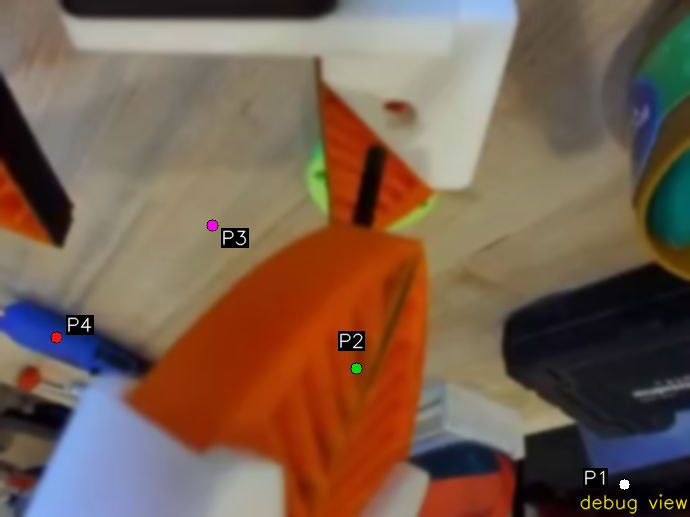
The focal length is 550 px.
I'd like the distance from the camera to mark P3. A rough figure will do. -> The camera is 45 cm from mark P3.
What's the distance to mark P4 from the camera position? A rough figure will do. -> Somewhere near 60 cm.
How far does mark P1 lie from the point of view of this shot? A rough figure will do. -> Roughly 291 cm.
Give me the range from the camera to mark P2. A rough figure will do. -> The depth is 12 cm.
